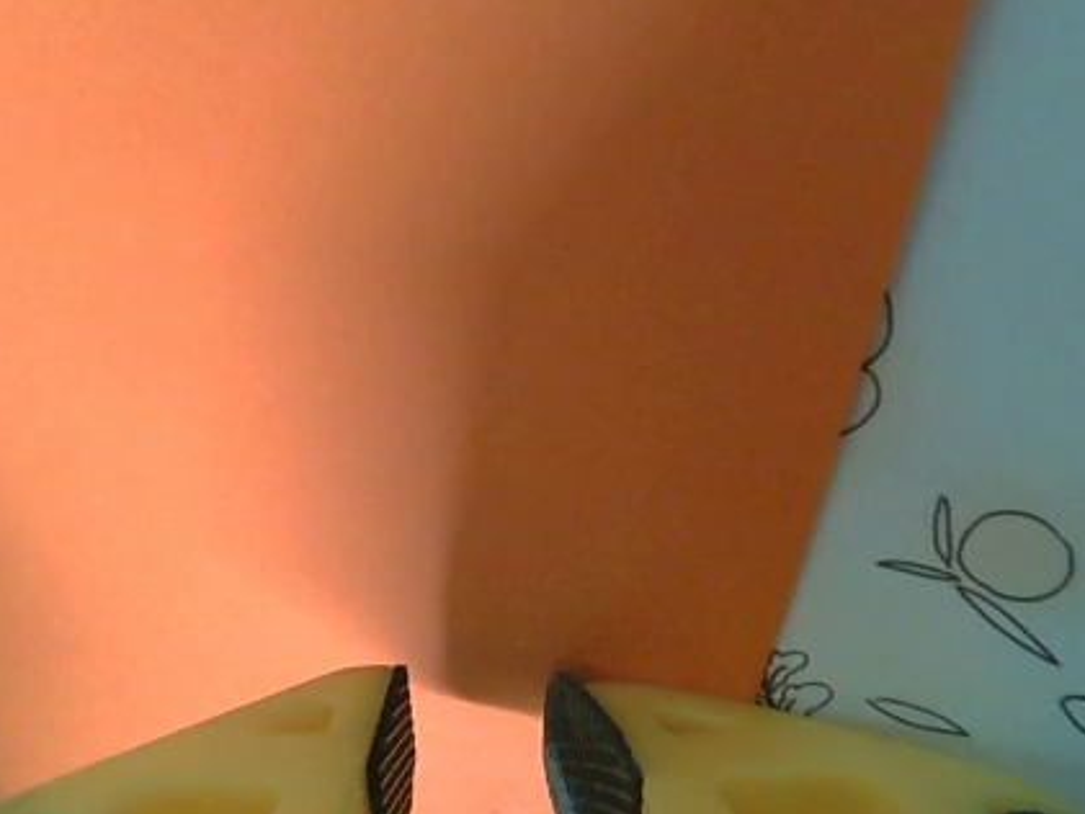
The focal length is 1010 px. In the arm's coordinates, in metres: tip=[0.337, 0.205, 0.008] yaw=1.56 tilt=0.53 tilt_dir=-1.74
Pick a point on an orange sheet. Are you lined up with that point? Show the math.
Orange sheet: at (431, 94)
Where the gripper would land: (508, 705)
Error right in the image ~ -0.006 m
Error up in the image ~ 0.056 m
Image right, in the arm's axes = (cos(yaw), sin(yaw)) = (cos(1.56), sin(1.56)) = (0.011, 1.000)
Image up, in the arm's axes = (-sin(yaw), cos(yaw)) = (-1.000, 0.011)
Move = error right * image right + error up * image up = -0.006 * (0.011, 1.000) + 0.056 * (-1.000, 0.011) = (-0.056, -0.005) m
Goal = tip + move = (0.337, 0.205) + (-0.056, -0.005) = (0.281, 0.200) m
Distance to move = sqrt((-0.056)**2 + (-0.005)**2) = 0.056 m
Lined up (within 0.02 m)? 0.056 >= 0.02, so no
